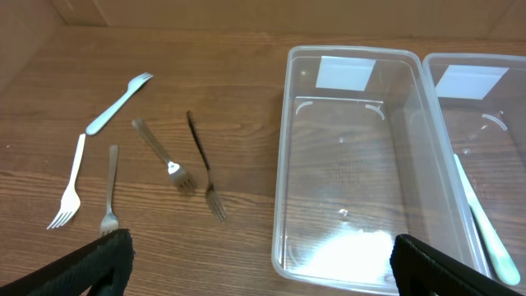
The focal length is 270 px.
### I need the offset from my fingertips to the white plastic utensil at pixel (506,271) along my own left/right, up/down and forward/back axes.
(1) 28.7 cm to the left / 19.6 cm up / 14.7 cm forward
(2) 28.7 cm to the right / 19.6 cm up / 14.7 cm forward
(3) 28.7 cm to the left / 19.6 cm down / 14.7 cm forward
(4) 28.7 cm to the right / 19.6 cm down / 14.7 cm forward
(4)

### Gripper needs to go left or right to reach the thin metal fork at pixel (182,178)?
(1) right
(2) left
(2)

### Along the approach direction, how far must the gripper still advance to reach the thin metal fork at pixel (182,178)?
(1) 26.3 cm
(2) 13.3 cm
(3) 6.7 cm
(4) 52.0 cm
(1)

